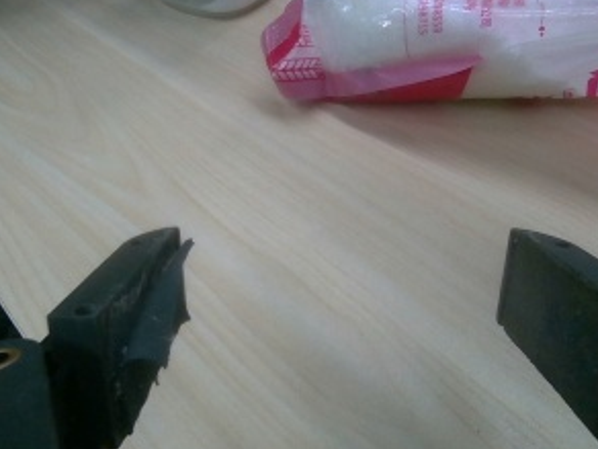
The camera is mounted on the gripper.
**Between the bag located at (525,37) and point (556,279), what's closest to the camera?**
Point (556,279), by the look of it.

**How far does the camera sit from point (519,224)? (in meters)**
0.152 m from the camera.

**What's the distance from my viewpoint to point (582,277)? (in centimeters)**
Approximately 7.4 cm.

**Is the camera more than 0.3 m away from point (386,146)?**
no

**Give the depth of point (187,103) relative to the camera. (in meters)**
0.209 m from the camera.

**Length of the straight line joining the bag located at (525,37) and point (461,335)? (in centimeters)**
9.8 cm

